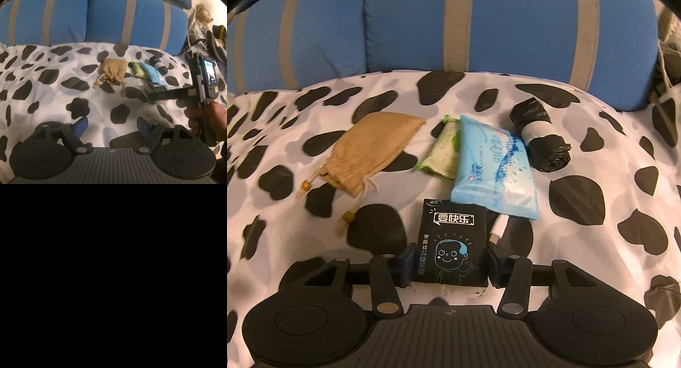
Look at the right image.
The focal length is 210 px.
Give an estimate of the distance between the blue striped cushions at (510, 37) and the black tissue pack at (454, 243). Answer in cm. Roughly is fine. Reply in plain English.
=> The distance separating the blue striped cushions at (510, 37) and the black tissue pack at (454, 243) is roughly 33 cm.
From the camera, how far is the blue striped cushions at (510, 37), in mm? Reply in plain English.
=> Looking through the camera, the blue striped cushions at (510, 37) is about 261 mm away.
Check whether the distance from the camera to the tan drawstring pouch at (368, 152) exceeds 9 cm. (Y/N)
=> Y
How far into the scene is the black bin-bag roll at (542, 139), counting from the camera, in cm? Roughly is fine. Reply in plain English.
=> The estimated depth of the black bin-bag roll at (542, 139) from the camera is 21 cm.
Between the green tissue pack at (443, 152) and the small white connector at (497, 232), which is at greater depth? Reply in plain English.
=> Comparing the small white connector at (497, 232) and the green tissue pack at (443, 152), the more distant object is the green tissue pack.
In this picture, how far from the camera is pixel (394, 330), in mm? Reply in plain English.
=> The distance from the camera to pixel (394, 330) is 49 mm.
